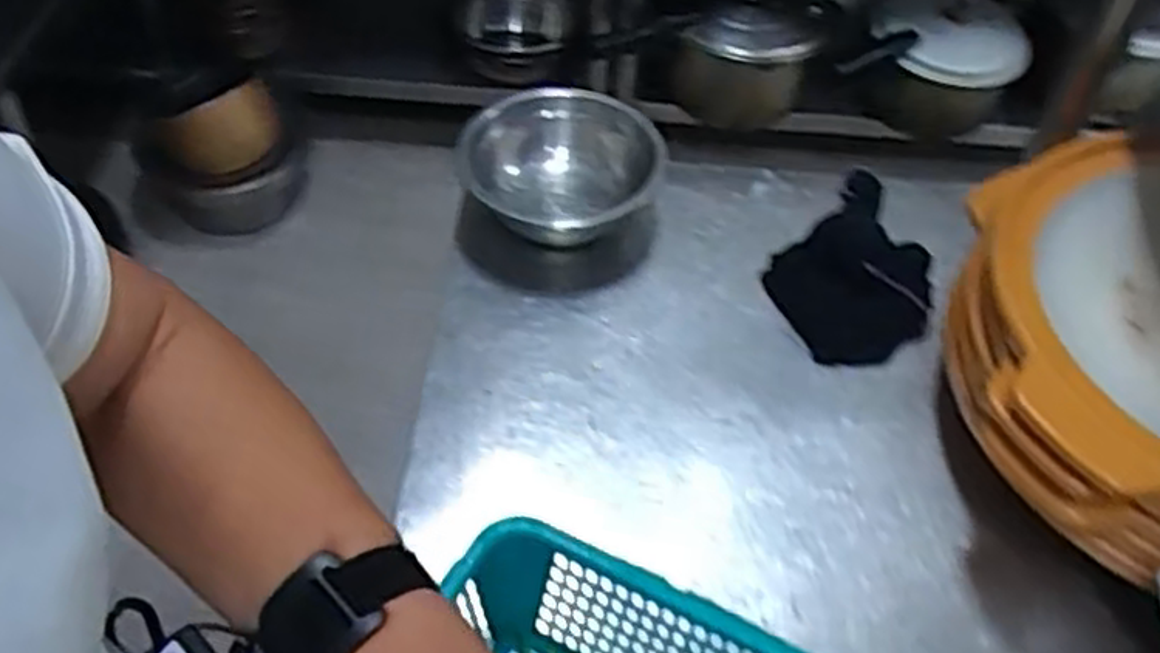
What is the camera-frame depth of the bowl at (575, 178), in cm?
89.1
